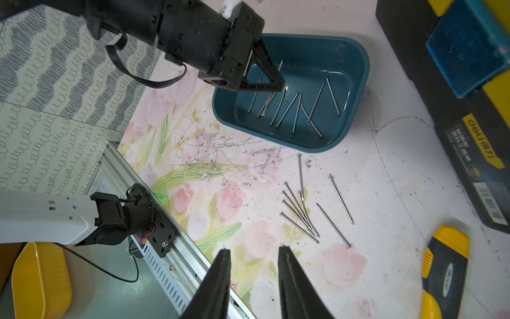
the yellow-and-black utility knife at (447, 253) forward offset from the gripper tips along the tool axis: 3.2 inches
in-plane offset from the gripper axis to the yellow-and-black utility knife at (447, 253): right by 9.2 inches, then down by 4.2 inches
